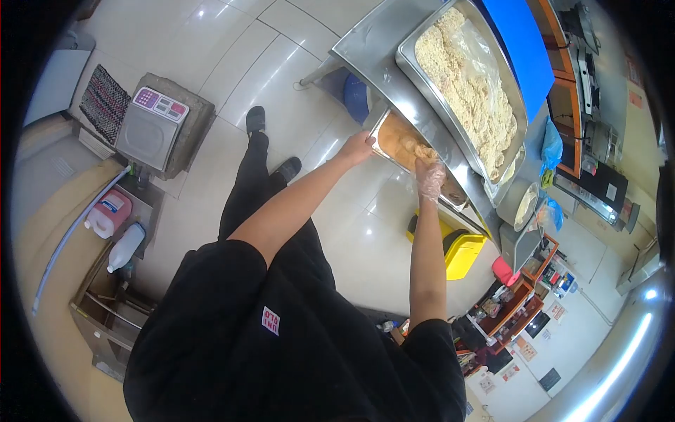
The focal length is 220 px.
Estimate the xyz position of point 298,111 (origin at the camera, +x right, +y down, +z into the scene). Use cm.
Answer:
(-26.9, -61.6, 118.6)

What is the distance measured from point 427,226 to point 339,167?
248 millimetres

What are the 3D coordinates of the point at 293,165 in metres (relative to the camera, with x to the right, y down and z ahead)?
(-0.302, -0.295, 1.268)

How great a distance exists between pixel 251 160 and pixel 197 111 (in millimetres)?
371

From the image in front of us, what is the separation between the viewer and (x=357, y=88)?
2.661 feet

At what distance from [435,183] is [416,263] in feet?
0.683

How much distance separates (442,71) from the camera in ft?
1.191

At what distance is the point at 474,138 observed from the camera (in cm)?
49.6

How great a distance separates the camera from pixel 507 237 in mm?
842

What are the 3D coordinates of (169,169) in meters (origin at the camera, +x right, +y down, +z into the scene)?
(-0.882, -0.226, 0.817)

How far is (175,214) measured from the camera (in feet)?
3.924

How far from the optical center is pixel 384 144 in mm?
722

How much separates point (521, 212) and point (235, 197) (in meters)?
1.111

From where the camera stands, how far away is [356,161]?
449 millimetres

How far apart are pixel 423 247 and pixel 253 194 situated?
616 millimetres

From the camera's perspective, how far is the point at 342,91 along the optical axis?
3.290 ft

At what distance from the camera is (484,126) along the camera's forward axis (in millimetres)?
486

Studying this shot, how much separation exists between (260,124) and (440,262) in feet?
3.658
